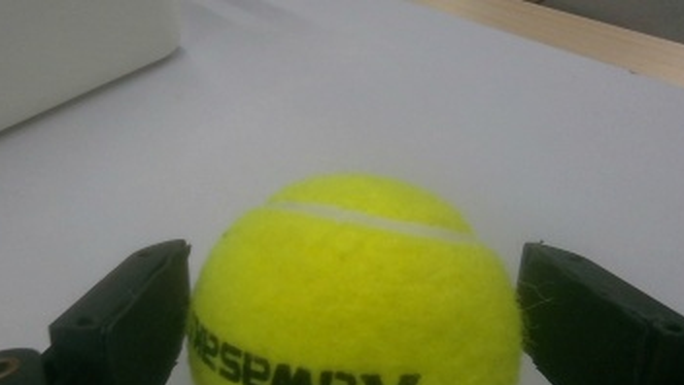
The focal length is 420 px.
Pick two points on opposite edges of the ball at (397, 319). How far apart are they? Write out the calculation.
Real size: about 5.4 cm
Edge pixels: (189, 319), (519, 319)
Apparent size = 519 - 189 = 330 px
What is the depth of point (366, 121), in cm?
19.5
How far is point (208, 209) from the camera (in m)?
0.17
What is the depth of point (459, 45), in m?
0.23
